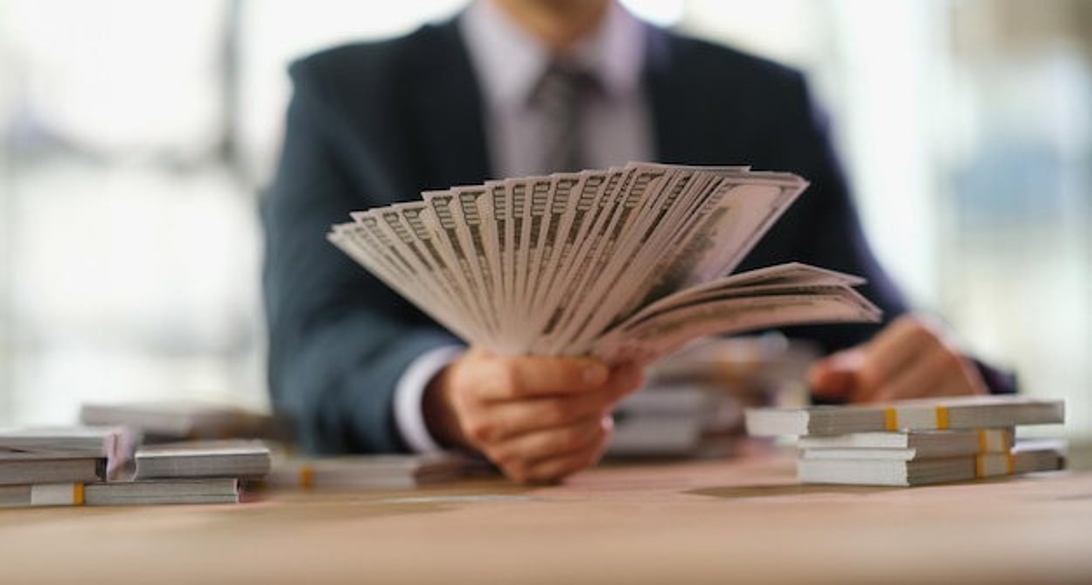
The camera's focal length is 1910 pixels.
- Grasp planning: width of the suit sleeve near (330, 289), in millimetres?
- 146 mm
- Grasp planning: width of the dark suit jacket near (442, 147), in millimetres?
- 455 mm
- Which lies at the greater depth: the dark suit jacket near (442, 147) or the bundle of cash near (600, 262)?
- The dark suit jacket
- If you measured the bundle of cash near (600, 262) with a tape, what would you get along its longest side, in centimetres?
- 28.3 cm
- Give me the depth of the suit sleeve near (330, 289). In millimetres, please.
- 1430 mm
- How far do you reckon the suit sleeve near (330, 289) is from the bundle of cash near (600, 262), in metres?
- 0.462 m
